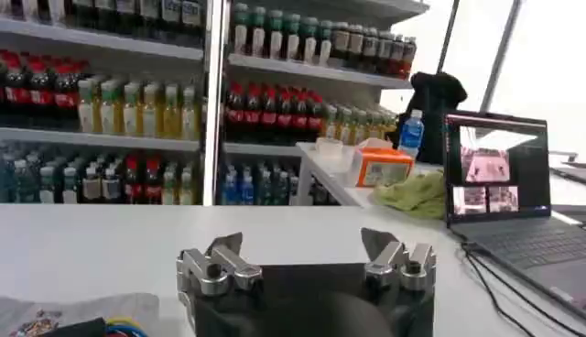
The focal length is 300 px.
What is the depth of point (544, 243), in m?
0.59
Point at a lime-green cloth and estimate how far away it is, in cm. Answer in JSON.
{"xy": [416, 196], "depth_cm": 68.1}
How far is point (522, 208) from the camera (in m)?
0.70
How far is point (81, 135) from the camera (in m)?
1.11
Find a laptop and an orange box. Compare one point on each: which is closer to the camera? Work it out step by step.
Laptop: at (495, 144), depth: about 67.8 cm
Orange box: at (381, 165), depth: about 79.9 cm
Compare the depths: 67.8 < 79.9
Closer to the camera: laptop
